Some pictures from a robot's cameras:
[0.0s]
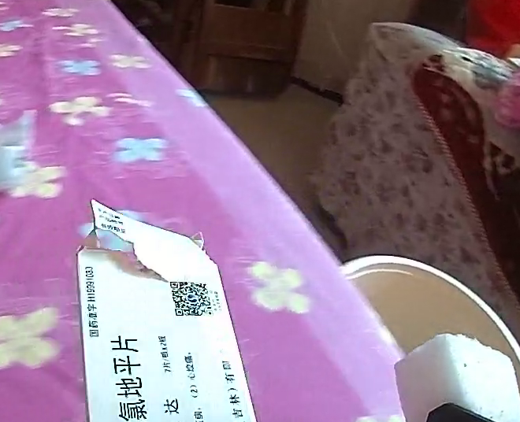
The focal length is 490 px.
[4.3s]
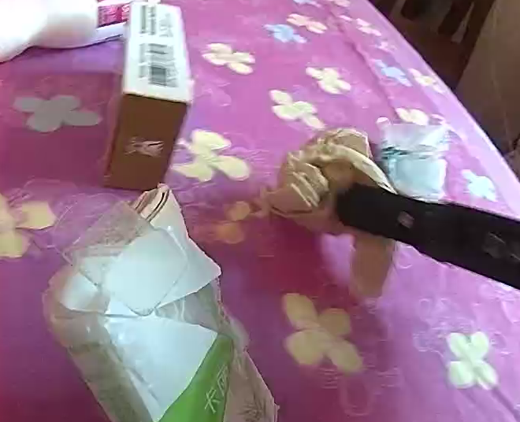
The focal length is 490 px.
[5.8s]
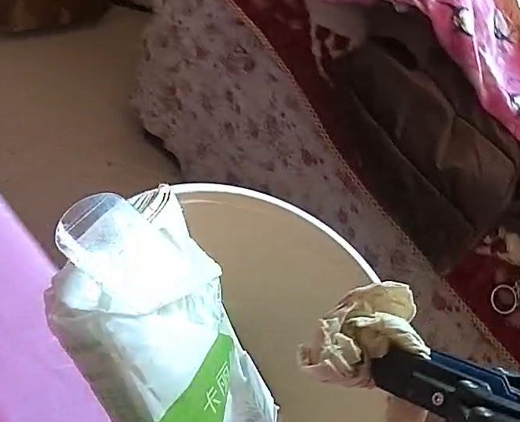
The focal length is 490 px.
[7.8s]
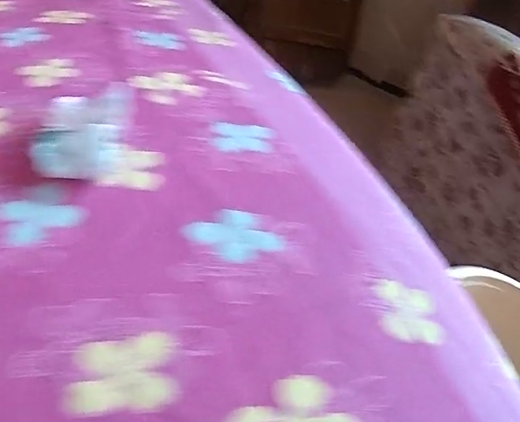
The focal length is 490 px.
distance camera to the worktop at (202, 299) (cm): 20.0
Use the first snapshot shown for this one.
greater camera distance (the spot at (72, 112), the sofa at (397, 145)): sofa at (397, 145)
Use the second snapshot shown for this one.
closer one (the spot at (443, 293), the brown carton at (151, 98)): brown carton at (151, 98)
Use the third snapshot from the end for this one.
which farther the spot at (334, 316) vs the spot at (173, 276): spot at (334, 316)
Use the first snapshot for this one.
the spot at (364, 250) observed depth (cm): 100.2
